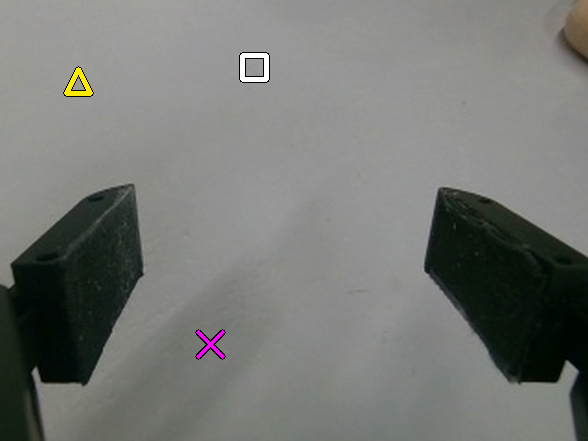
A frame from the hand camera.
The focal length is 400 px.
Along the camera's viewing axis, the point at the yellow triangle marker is 17.1cm out.
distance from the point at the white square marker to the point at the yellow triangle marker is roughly 8.2cm
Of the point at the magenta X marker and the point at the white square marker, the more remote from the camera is the point at the white square marker.
